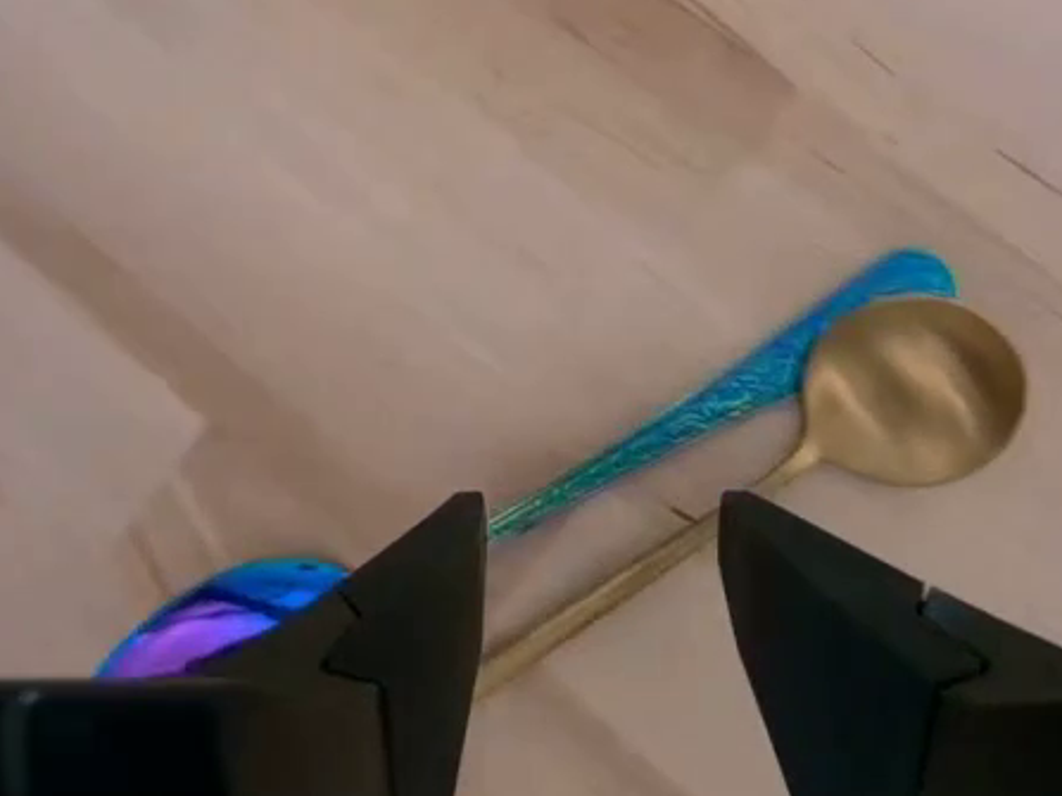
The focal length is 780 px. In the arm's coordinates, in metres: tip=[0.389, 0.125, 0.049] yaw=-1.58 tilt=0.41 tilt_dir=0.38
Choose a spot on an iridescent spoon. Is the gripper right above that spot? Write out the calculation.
Iridescent spoon: pixel (571, 478)
Where the gripper would land: (634, 478)
Error right in the picture ≈ -0.014 m
Error up in the picture ≈ 0.000 m
Picture right, in the arm's axes = (cos(yaw), sin(yaw)) = (cos(-1.58), sin(-1.58)) = (-0.009, -1.000)
Picture up, in the arm's axes = (-sin(yaw), cos(yaw)) = (1.000, -0.009)
Move = error right * picture right + error up * picture up = -0.014 * (-0.009, -1.000) + 0.000 * (1.000, -0.009) = (0.000, 0.014) m
New position = tip + move = (0.389, 0.125) + (0.000, 0.014) = (0.389, 0.139) m
Length of the move = sqrt(0.000^2 + 0.014^2) = 0.014 m
Lined up (within 0.02 m)? 0.014 < 0.02, so yes
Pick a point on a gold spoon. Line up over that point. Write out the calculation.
Gold spoon: pixel (911, 400)
Where the gripper would land: (634, 478)
Error right in the picture ≈ 0.057 m
Error up in the picture ≈ 0.017 m
Picture right, in the arm's axes = (cos(yaw), sin(yaw)) = (cos(-1.58), sin(-1.58)) = (-0.009, -1.000)
Picture up, in the arm's axes = (-sin(yaw), cos(yaw)) = (1.000, -0.009)
Move = error right * picture right + error up * picture up = 0.057 * (-0.009, -1.000) + 0.017 * (1.000, -0.009) = (0.016, -0.057) m
New position = tip + move = (0.389, 0.125) + (0.016, -0.057) = (0.405, 0.068) m
Length of the move = sqrt(0.016^2 + (-0.057)^2) = 0.059 m
Lined up before the move (within 0.02 m)? 0.059 >= 0.02, so no
